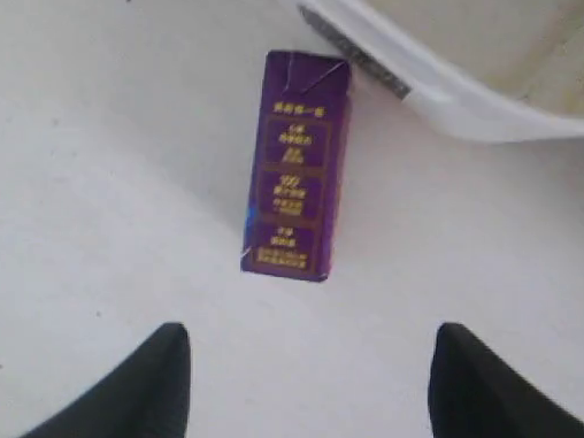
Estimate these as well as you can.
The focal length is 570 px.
In the end effector frame, what up/down move lines me up with the dark purple carton at (x=304, y=109)?
=> According to the wrist camera, the dark purple carton at (x=304, y=109) sits relative to the claw's center line at 0.034 m up.
Determine the left-right offset of the dark purple carton at (x=304, y=109) from the fingertips.
=> The left/right gap between the gripper fingers and the dark purple carton at (x=304, y=109) measures 0.003 m left.
Determine the axial distance between the fingertips and the dark purple carton at (x=304, y=109).
=> The dark purple carton at (x=304, y=109) lies ahead of the gripper tips, along the gripper axis, by 0.107 m.
